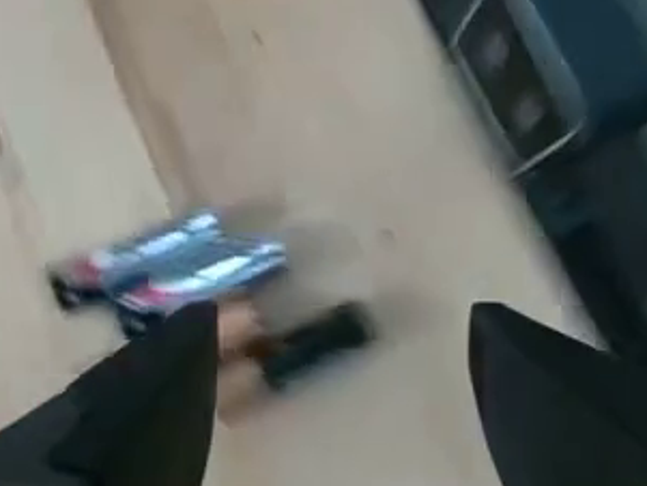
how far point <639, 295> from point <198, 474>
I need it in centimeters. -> 15.4
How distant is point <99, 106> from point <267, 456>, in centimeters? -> 11.6
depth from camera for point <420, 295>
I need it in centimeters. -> 20.4
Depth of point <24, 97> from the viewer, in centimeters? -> 21.1
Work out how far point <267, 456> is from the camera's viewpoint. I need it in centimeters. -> 19.7
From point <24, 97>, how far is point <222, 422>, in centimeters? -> 11.6
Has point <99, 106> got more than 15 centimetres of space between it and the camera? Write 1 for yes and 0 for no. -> 1
